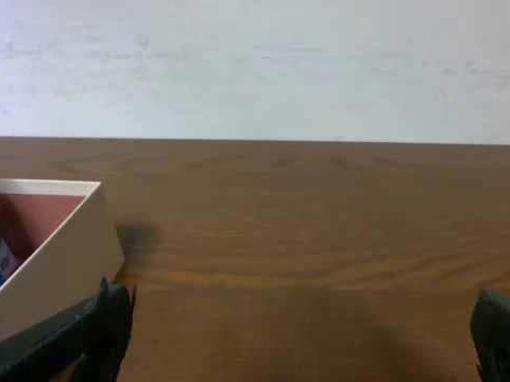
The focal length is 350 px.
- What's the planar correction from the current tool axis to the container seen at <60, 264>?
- 171 millimetres left / 78 millimetres down
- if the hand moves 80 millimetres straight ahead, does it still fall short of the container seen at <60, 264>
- Yes
